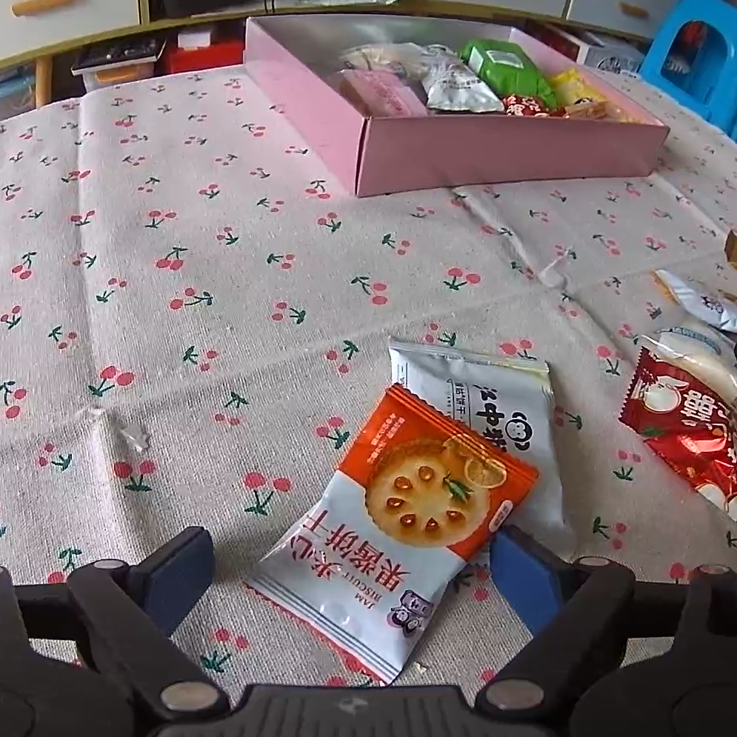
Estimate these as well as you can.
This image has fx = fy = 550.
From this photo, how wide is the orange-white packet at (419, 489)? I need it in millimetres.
Something like 43 mm.
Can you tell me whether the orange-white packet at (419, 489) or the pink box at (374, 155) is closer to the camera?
the orange-white packet
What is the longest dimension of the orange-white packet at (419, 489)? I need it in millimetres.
around 71 mm
